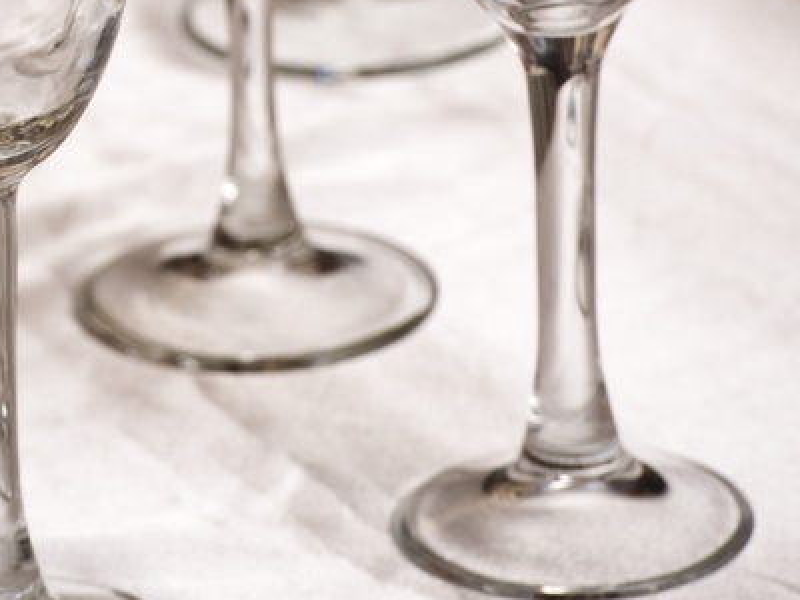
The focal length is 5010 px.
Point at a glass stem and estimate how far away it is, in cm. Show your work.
Position in the image: (569, 259)
Opposite edges: (565, 37), (573, 471)
Size in the image = sqrt((573 - 565)**2 + (471 - 37)**2) = 434 px
Physical size ~ 7.1 cm
Distance = focal length * physical size / size in the image = 5010 * 7.1 / 434 = 82.0 cm
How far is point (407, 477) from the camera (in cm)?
85.6
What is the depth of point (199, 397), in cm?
88.9
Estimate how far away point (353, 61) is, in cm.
104.6
